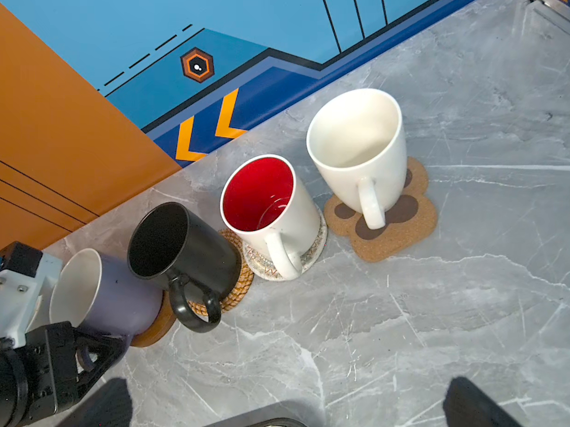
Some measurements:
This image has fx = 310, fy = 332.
Query: Project the fingertip-to-purple cup at pixel x=117, y=298 vector onto the approach axis: how long is it? A rough figure will do. Tell me briefly.
Result: Around 20 cm forward.
Query: Along the gripper's axis, how far is the brown coaster at pixel x=153, y=331 ahead of the jaws? A rough figure will do. Tell me briefly.
Result: 23 cm more.
Query: Is the brown coaster at pixel x=153, y=331 positioned to the left or right of the gripper in this frame? Tell me briefly.
Result: Easy: left.
